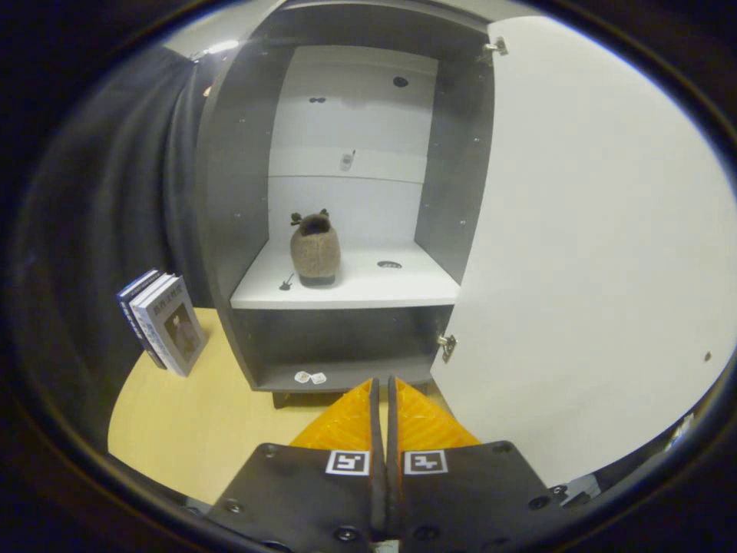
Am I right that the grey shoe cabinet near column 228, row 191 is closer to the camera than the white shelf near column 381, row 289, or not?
Yes.
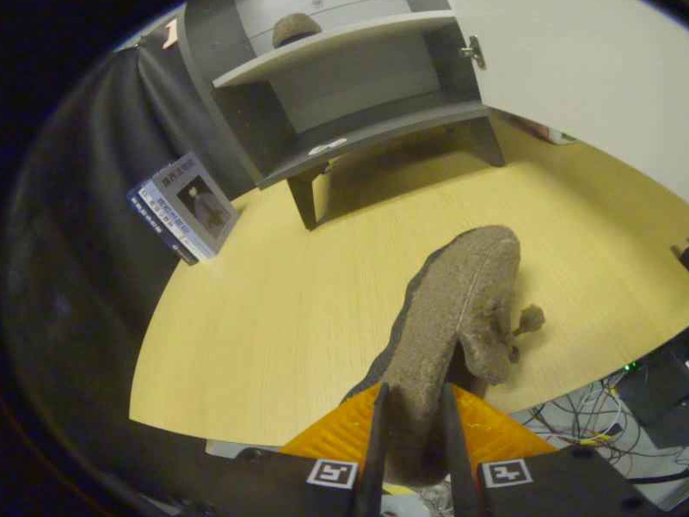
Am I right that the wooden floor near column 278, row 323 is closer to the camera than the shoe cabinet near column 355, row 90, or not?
Yes.
